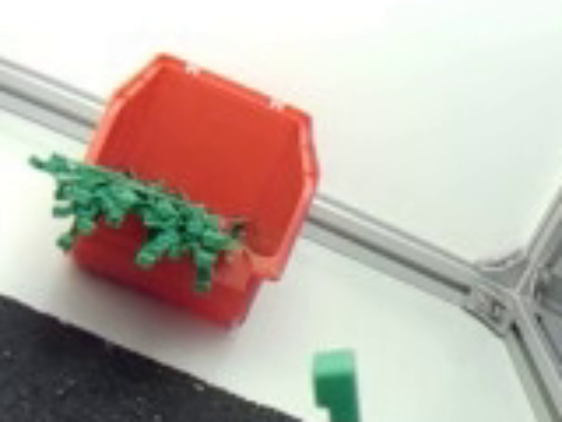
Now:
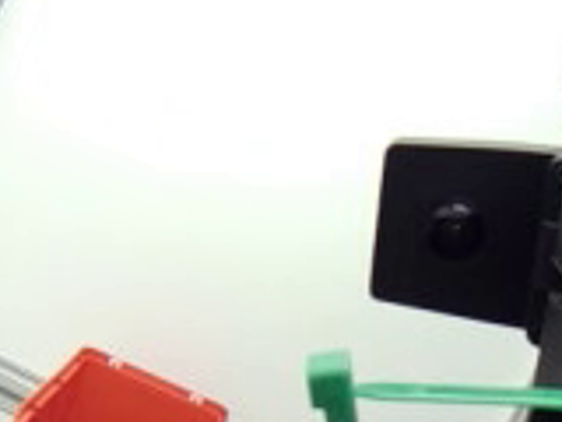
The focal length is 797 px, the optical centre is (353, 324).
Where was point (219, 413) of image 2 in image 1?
[301, 118]
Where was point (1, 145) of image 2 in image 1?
out of view
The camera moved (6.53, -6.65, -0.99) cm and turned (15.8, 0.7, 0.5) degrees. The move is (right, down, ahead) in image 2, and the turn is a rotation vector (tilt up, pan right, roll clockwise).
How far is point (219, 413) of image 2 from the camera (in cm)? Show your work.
Same point in image 1: (301, 118)
Lens distortion: small
With the camera's turn undone = (301, 118) rotated by (-15.8, -0.7, -0.5) degrees = (292, 343)
Parallax in x = 292 - 219 = 73 px
Pixels from centre = 292 - 353 = -61 px
Depth = (focal length × move right - pixels from centre × move ahead) / parallax = (797 × 6.53 - (-61) × (-0.99)) / 73 = (5204.41 - 60.39) / 73 = 5144.02 / 73 = 70.5 cm
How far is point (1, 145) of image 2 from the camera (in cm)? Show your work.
Same point in image 1: out of view, so can't triangulate
Depth by eye ≈ 75.9 cm
